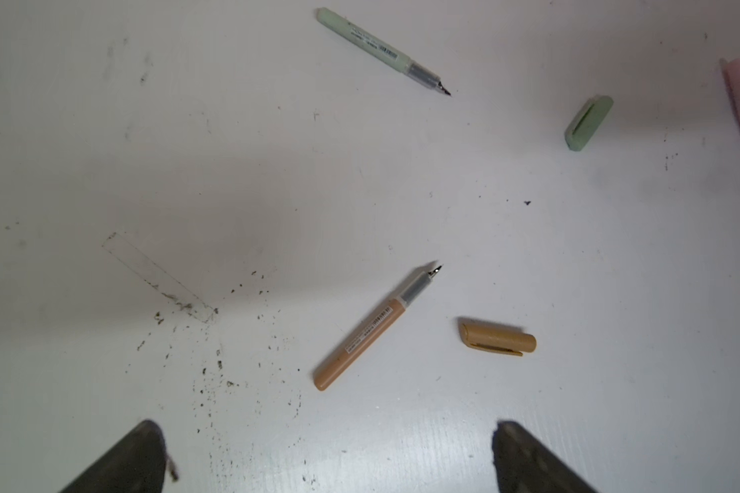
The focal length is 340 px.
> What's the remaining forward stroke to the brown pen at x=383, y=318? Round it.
13 cm
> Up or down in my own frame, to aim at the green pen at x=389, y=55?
up
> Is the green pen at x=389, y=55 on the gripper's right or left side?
right
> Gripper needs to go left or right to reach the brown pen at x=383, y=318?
right
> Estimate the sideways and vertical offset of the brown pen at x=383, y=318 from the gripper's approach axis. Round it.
right: 4 cm, then down: 6 cm
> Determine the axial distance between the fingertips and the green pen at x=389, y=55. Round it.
25 cm
